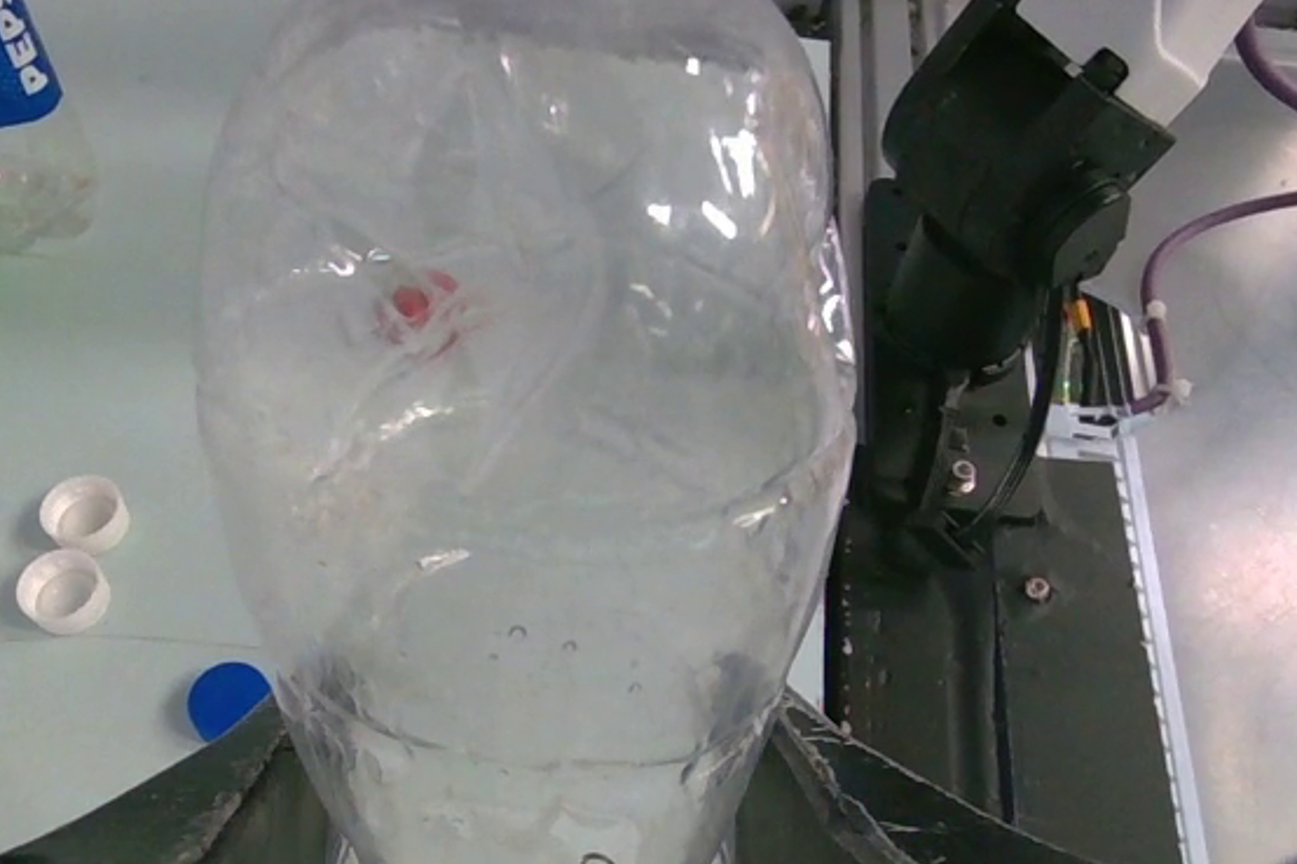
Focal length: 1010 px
<question>Calling sorted(objects, key=lambda o: o.y) on pixel coordinates with y pointing down, which is first, the white cap at x=62, y=586 or the bottle at x=5, y=153?</question>
<answer>the bottle</answer>
<question>To make space for a caption beside the blue cap at x=214, y=698, away from the bottle at x=5, y=153, should the image be padded on the right or left edge?</question>
<answer>right</answer>
<question>To approach the blue cap at x=214, y=698 from the side away from the bottle at x=5, y=153, do I come in from the right or left, in the camera view?</question>
<answer>right</answer>
